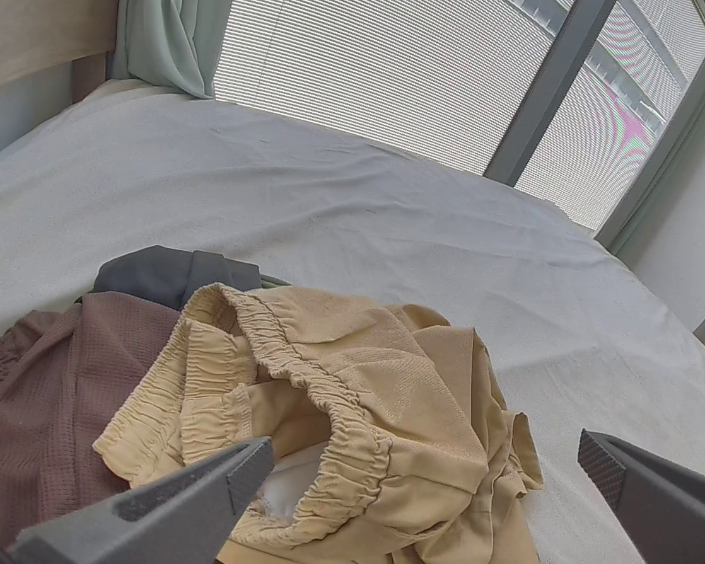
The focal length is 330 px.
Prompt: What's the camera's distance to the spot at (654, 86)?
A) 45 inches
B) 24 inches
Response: A) 45 inches

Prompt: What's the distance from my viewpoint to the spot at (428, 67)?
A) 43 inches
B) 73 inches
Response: A) 43 inches

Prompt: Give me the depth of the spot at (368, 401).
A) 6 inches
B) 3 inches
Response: A) 6 inches

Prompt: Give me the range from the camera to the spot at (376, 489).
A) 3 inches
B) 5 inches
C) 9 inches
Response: B) 5 inches

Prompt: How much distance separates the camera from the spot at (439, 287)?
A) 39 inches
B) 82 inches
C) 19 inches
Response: C) 19 inches

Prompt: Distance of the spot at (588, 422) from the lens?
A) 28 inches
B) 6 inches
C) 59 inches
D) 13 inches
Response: D) 13 inches

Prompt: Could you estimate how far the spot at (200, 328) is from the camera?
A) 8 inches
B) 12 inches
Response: A) 8 inches

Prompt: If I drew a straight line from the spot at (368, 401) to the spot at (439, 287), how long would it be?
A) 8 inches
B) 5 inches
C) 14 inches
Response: C) 14 inches

